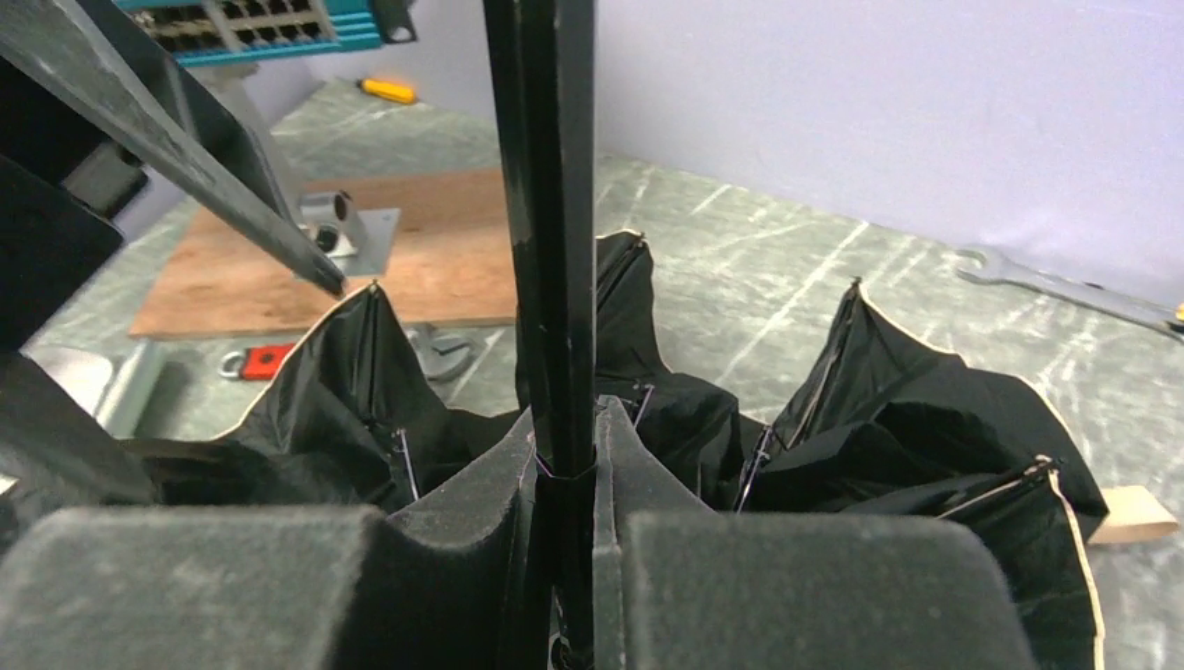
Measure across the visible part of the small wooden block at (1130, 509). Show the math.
True size ≈ 3.9 cm
Opposite edges: (1128, 485), (1133, 542)
Size in the image = √((1133 − 1128)² + (542 − 485)²) = 57 px
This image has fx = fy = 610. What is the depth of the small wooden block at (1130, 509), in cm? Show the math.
Depth = focal length × true size / size in the image = 610 × 3.9 / 57 = 41.7 cm
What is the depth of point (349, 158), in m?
0.78
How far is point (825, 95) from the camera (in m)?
0.55
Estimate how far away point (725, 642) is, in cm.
2.9
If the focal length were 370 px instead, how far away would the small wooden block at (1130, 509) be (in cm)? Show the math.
Depth = focal length × true size / size in the image = 370 × 3.9 / 57 = 25.3 cm
